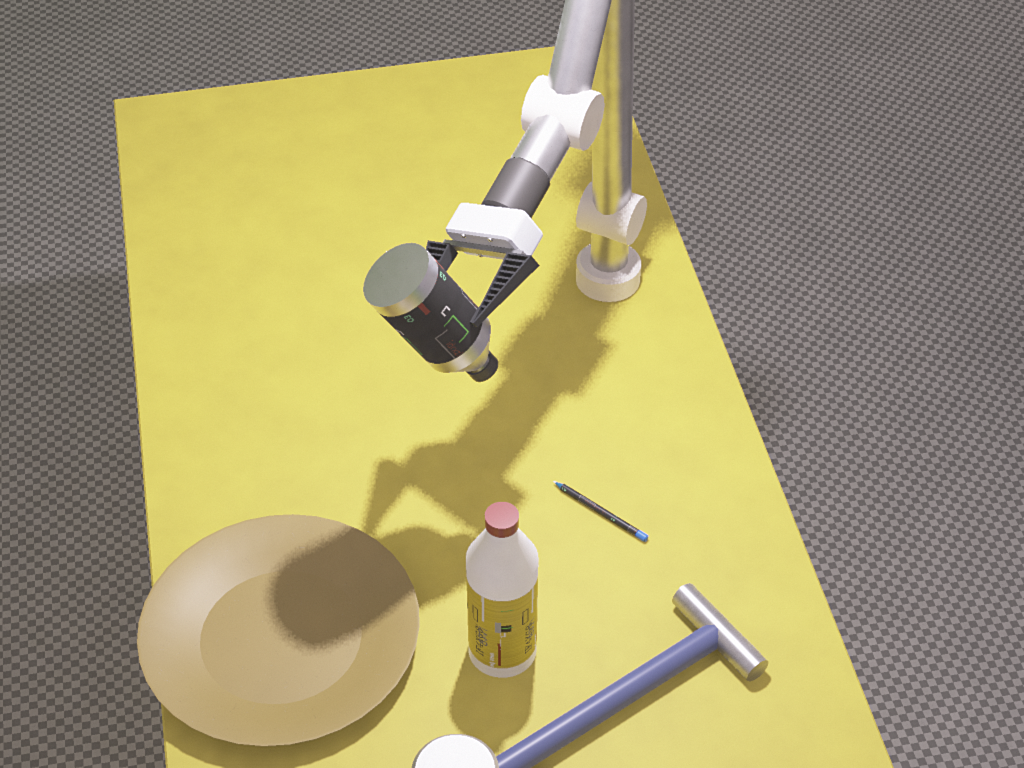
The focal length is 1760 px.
Please tell me the depth of the pen at <602, 511> as seen from the camera.
(A) 11 ft (B) 3 ft (C) 2 ft (D) 6 ft
D

distance from camera to the bottle at <502, 595>?
(A) 5 ft (B) 3 ft
A

Camera-to-point <684, 207> range?
(A) 37 ft (B) 20 ft (C) 11 ft
C

distance from camera to the hammer at <644, 679>?
(A) 24 ft (B) 9 ft (C) 15 ft (D) 5 ft
D

Of the two, point <135, 544> and point <264, 547>, which one is farther back?
(A) point <264, 547> (B) point <135, 544>
B

what is distance between the hammer at <644, 679> and point <684, 207>
(A) 6 ft (B) 4 ft
A

